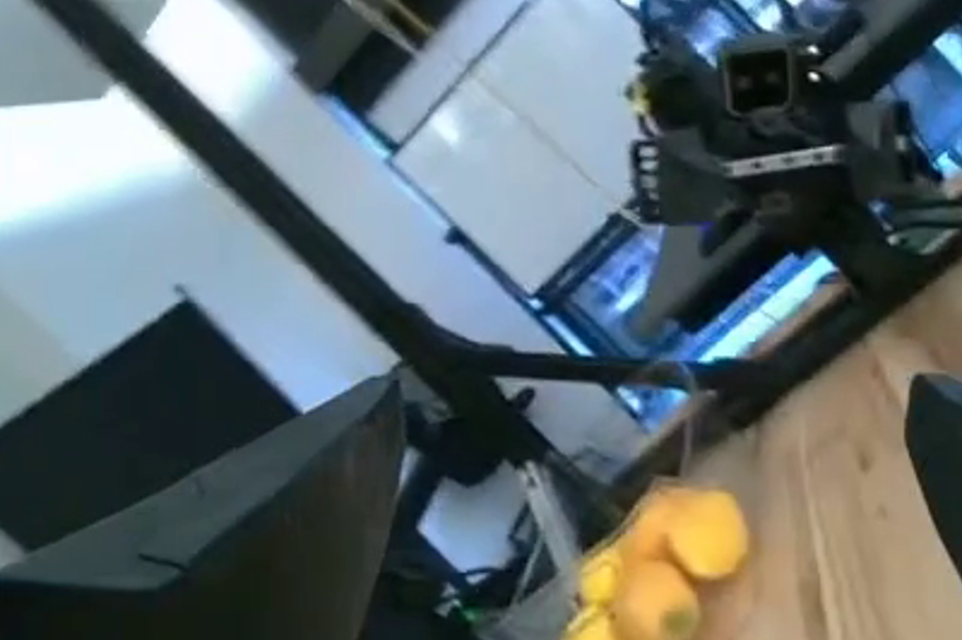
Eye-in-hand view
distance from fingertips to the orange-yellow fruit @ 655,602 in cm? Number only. 44.0
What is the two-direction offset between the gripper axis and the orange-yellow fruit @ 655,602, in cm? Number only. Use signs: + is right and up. (2.7, -31.7)
